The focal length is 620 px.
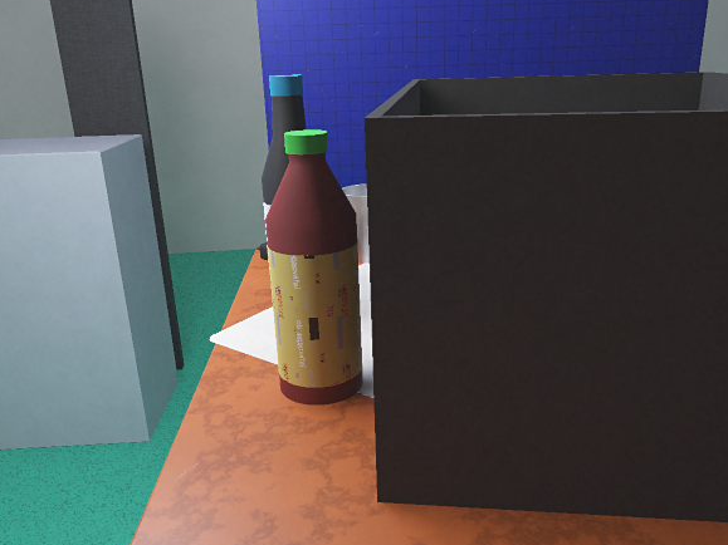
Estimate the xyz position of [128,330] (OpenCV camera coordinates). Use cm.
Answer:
(-70.6, 17.5, 187.2)

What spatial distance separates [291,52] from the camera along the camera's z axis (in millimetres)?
1069

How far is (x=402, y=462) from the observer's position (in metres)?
0.35

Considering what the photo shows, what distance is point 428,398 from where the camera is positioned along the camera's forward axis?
336mm

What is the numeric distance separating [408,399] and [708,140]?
0.19 m

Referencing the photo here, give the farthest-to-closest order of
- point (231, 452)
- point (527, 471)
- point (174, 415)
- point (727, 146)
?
point (174, 415), point (231, 452), point (527, 471), point (727, 146)

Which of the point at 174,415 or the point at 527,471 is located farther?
the point at 174,415

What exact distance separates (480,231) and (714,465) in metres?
0.18

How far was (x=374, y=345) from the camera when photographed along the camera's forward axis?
329mm

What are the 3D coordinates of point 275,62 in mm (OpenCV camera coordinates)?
(-153, -367, 1074)

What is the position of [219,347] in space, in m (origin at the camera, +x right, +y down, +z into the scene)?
(-0.131, 0.068, 0.565)

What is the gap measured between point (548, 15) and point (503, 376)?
0.93m

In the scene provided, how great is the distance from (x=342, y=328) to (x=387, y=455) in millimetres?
122

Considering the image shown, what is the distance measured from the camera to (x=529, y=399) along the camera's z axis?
328 millimetres

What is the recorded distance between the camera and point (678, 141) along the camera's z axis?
10.80 inches

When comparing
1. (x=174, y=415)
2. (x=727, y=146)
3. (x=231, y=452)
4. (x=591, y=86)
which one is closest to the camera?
(x=727, y=146)

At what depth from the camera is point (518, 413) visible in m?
0.33

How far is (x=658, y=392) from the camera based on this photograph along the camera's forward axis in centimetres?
31.7

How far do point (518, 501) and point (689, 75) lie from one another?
1.602 feet

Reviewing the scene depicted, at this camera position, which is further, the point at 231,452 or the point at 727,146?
the point at 231,452

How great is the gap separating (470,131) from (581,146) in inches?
2.00

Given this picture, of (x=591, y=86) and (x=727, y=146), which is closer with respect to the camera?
(x=727, y=146)

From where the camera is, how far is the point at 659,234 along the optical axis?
289 millimetres
